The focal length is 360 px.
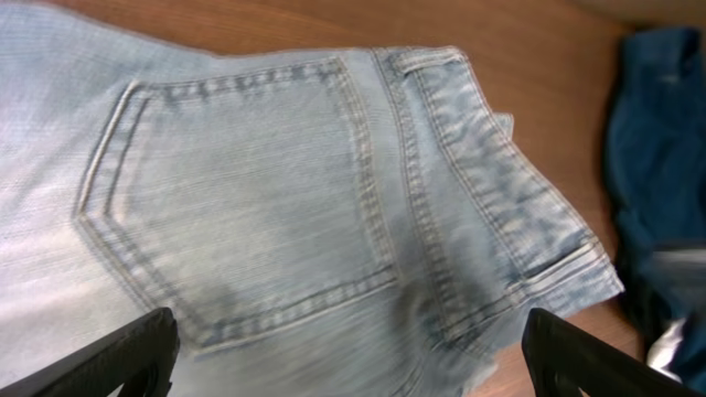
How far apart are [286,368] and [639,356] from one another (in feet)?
1.307

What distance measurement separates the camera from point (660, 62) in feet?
1.445

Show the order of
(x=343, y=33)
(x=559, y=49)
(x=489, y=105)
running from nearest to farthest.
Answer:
(x=343, y=33), (x=489, y=105), (x=559, y=49)

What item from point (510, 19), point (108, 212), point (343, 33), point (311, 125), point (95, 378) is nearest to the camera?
point (95, 378)

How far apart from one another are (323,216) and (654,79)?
46.7 centimetres

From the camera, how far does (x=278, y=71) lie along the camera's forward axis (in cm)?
22.3

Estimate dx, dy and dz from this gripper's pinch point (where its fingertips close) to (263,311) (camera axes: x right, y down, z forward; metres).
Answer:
(-0.049, 0.028, 0.103)

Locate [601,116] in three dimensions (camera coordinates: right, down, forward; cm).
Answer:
(28.7, -9.7, 41.1)

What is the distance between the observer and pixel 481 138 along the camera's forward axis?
0.899 feet

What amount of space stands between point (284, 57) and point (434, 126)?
0.119 metres

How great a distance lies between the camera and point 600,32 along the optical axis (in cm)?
43.8

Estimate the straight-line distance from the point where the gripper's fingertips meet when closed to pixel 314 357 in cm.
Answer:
13.0

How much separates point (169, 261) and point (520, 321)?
21.1cm

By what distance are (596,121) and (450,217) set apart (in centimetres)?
27.3

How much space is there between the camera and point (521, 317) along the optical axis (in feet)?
0.747

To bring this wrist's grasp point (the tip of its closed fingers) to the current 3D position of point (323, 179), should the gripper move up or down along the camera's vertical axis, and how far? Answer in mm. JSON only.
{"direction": "up", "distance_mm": 47}

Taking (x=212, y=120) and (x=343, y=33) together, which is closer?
(x=212, y=120)

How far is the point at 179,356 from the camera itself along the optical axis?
0.176 meters

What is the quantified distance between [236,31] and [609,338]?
0.436 metres

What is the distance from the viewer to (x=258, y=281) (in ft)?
0.657

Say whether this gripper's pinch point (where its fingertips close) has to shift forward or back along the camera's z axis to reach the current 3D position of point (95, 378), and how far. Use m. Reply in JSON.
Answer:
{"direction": "back", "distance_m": 0.030}

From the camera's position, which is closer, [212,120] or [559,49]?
[212,120]

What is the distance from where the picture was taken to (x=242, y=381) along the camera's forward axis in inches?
7.44

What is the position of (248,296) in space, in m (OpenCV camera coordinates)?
(-0.058, 0.053, 0.196)

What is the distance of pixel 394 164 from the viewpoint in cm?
25.5

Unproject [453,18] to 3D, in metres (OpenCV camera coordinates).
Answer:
(0.087, -0.157, 0.308)

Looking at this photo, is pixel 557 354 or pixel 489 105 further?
pixel 489 105
